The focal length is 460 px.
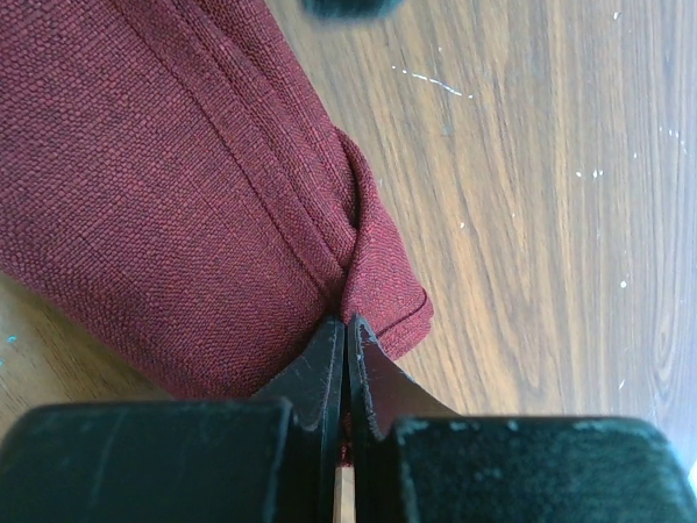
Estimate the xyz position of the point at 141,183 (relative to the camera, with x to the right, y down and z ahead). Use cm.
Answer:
(-4.8, -1.8, 10.5)

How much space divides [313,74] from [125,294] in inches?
3.36

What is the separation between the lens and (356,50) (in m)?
0.150

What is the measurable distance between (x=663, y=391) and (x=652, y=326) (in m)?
0.096

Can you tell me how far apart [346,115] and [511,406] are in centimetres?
18.5

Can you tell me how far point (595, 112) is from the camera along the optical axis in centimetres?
24.9

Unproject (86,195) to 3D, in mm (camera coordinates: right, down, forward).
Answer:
(-57, -14, 99)

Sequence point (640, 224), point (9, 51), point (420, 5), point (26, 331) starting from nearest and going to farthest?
point (9, 51) → point (26, 331) → point (420, 5) → point (640, 224)

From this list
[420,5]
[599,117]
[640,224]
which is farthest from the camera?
[640,224]

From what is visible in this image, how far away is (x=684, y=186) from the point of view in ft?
1.148

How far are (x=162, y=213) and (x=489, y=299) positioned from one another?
6.25 inches

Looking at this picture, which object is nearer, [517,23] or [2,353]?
[2,353]

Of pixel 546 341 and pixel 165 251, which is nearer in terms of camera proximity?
pixel 165 251

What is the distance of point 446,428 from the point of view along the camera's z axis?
0.033m

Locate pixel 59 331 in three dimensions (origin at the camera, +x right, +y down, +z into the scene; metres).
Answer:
(-0.071, 0.017, 0.112)

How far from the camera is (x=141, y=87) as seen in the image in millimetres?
103

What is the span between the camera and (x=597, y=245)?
27.7 cm

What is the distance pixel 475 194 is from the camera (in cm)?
19.9

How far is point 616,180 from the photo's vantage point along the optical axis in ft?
0.910

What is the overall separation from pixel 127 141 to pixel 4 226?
3.0 centimetres

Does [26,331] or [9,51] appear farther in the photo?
[26,331]

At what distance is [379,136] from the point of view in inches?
6.38

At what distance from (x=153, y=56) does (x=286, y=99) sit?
34mm
